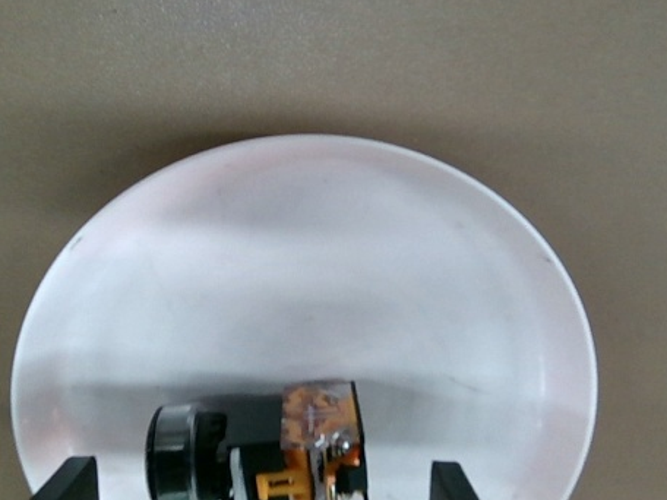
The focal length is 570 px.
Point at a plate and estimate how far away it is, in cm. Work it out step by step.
Pixel: (271, 262)
Opposite edges: (13, 375), (596, 375)
Size in the image = 596 − 13 = 583 px
Actual size ≈ 17.8 cm
Depth = focal length × actual size / size in the image = 570 × 17.8 / 583 = 17.4 cm
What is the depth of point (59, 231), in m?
0.176
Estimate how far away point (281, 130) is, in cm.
17.0
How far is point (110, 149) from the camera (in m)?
0.169
